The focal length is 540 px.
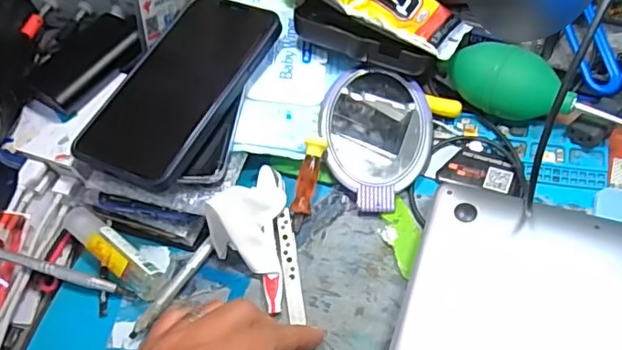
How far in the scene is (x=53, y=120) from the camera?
16.72 inches

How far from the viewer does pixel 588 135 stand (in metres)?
0.36

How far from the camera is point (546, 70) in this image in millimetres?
364

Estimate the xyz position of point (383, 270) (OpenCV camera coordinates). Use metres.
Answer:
(0.049, 0.064, 0.350)

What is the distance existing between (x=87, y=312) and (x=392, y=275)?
0.20 meters

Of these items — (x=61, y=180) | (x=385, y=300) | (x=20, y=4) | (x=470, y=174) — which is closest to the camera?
(x=385, y=300)

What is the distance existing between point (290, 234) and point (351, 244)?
4.2 cm

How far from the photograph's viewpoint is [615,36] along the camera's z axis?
409mm

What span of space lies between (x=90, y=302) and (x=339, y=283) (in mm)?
163

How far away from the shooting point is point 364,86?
1.356 ft

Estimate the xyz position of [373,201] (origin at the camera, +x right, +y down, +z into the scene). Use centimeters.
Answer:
(4.4, 1.9, 36.6)

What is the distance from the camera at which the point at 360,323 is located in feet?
1.09

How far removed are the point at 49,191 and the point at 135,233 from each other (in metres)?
0.07

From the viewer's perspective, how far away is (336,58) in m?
0.43

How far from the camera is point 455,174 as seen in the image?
0.38 meters

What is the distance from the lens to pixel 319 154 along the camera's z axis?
37.8 centimetres

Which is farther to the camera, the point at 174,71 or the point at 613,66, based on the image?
the point at 174,71

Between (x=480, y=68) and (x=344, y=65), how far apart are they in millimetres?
109

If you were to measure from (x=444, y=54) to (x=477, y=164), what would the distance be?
82 millimetres

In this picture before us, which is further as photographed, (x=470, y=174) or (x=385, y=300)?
(x=470, y=174)

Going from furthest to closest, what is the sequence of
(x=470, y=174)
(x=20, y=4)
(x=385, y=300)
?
(x=20, y=4) > (x=470, y=174) > (x=385, y=300)

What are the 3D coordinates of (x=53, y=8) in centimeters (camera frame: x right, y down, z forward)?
(-21.5, -14.0, 49.9)
